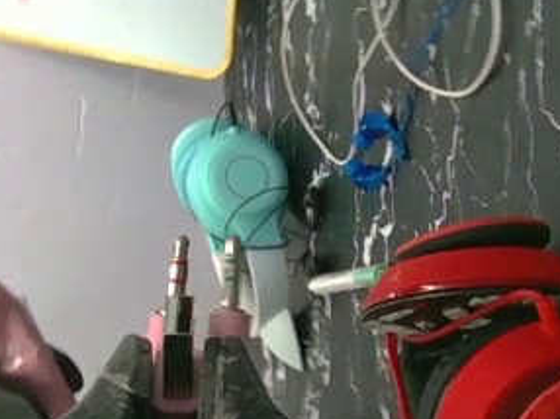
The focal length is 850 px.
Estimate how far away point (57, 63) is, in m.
0.842
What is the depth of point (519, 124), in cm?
36.5
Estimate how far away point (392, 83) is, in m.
0.480
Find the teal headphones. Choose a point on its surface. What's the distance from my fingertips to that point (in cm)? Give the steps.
Where the fingertips would meet: pixel (181, 350), depth ~ 14.9 cm
Teal headphones: pixel (228, 163), depth ~ 64.1 cm
Forward = object depth - fingertip depth = 64.1 - 14.9 = 49.2 cm
Right of the fingertips ~ 0.9 cm
Down from the fingertips ~ -8.2 cm
Distance = sqrt(forward**2 + right**2 + down**2) = sqrt(49.2**2 + 0.9**2 + (-8.2)**2) = 49.9 cm
